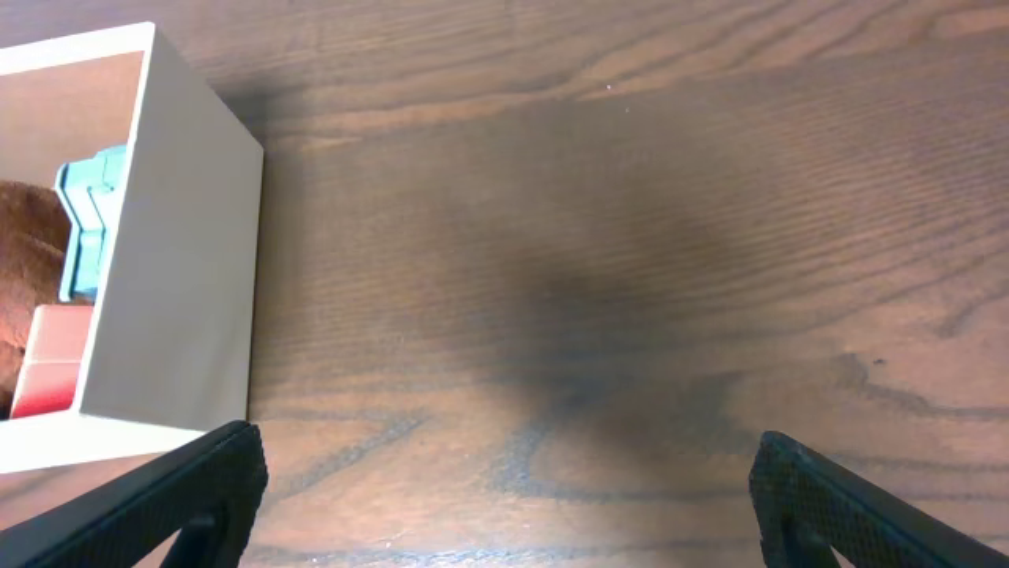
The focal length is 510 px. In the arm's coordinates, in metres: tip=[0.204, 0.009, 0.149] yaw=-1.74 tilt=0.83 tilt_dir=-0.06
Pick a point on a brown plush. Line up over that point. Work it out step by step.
Brown plush: at (33, 218)
Spot straight below the gripper: (542, 487)
Offset right in the image ~ -0.236 m
Offset up in the image ~ 0.118 m
Image right, in the arm's axes = (cos(yaw), sin(yaw)) = (cos(-1.74), sin(-1.74)) = (-0.168, -0.986)
Image up, in the arm's axes = (-sin(yaw), cos(yaw)) = (0.986, -0.168)
Move = offset right * image right + offset up * image up = -0.236 * (-0.168, -0.986) + 0.118 * (0.986, -0.168) = (0.156, 0.213) m
Goal = tip + move = (0.204, 0.009) + (0.156, 0.213) = (0.360, 0.222) m
Distance to move = sqrt(0.156**2 + 0.213**2) = 0.264 m
Lined up to begin with (within 0.02 m)? 0.264 >= 0.02, so no
